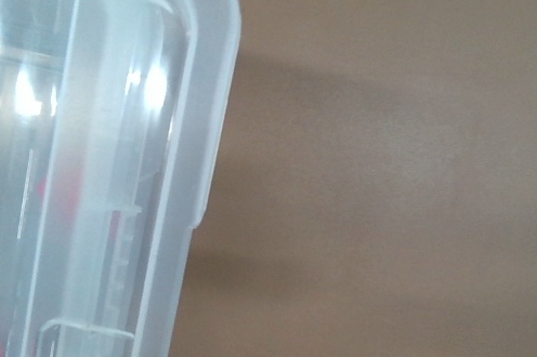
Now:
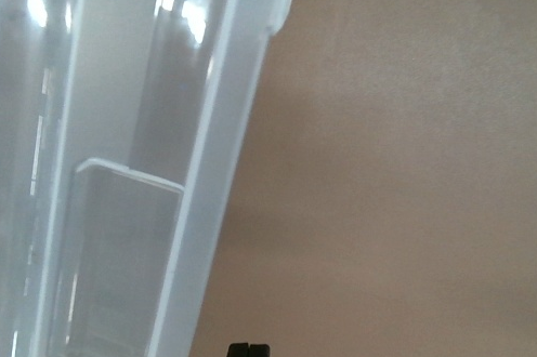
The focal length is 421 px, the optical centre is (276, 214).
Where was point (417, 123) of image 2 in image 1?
[531, 246]
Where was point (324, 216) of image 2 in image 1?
[456, 330]
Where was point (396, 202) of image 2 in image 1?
[518, 313]
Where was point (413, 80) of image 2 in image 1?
[525, 212]
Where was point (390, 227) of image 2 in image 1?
[513, 334]
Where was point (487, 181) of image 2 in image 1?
out of view
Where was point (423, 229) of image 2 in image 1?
out of view
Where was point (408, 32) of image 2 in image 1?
[520, 176]
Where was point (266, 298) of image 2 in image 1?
out of view
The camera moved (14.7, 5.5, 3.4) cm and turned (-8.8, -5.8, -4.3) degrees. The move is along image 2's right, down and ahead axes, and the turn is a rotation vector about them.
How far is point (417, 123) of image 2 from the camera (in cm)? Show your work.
In image 1: (531, 246)
Lens distortion: small
Corrected for the turn = (531, 246) rotated by (8.8, 5.8, 4.3) degrees = (591, 203)
Disparity in x = 591 - 417 = 174 px
Pixels from centre = 591 - 276 = 315 px
Depth = (focal length × move right - pixels from centre × move ahead) / disparity = (421 × 14.7 - 315 × 3.4) / 174 = (6188.7 - 1071) / 174 = 5117.7 / 174 = 29.4 cm
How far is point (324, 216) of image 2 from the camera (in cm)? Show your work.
In image 1: (456, 330)
Lens distortion: small
Corrected for the turn = (456, 330) rotated by (8.8, 5.8, 4.3) degrees = (495, 281)
Disparity in x = 495 - 324 = 171 px
Pixels from centre = 495 - 276 = 219 px
Depth = (focal length × move right - pixels from centre × move ahead) / disparity = (421 × 14.7 - 219 × 3.4) / 171 = (6188.7 - 744.6) / 171 = 5444.1 / 171 = 31.8 cm
